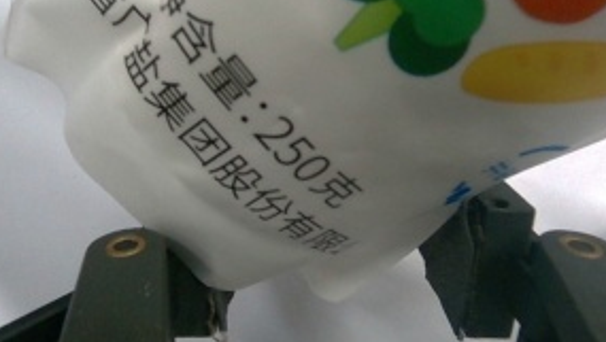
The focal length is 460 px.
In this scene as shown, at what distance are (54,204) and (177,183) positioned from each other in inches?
3.28

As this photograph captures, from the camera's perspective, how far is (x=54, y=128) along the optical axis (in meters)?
0.149

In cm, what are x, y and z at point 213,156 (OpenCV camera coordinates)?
(-1.3, -0.2, 6.4)

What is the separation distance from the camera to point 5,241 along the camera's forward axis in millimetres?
123

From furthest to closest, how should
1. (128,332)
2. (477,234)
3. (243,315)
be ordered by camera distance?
(243,315) > (477,234) > (128,332)

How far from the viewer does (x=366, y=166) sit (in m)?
0.062

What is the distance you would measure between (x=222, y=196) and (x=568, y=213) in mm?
135

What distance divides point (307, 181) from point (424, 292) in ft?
0.271

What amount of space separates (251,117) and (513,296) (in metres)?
0.053

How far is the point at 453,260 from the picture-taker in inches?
3.29

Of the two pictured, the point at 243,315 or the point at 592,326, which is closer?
the point at 592,326

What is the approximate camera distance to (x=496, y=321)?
8.1 centimetres

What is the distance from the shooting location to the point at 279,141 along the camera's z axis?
2.38 inches

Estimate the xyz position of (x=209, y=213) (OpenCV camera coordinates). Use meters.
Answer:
(-0.014, 0.006, 0.071)

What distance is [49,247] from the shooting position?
12.4 centimetres

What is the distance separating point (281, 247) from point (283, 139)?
2.1cm

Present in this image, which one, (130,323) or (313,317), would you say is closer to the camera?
(130,323)

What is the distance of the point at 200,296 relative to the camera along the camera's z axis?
0.080m

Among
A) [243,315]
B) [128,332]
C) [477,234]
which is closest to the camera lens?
[128,332]

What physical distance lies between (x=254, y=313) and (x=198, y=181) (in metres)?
0.065

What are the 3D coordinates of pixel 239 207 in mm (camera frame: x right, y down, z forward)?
(-9, 5, 69)

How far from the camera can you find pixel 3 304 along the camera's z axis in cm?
11.2
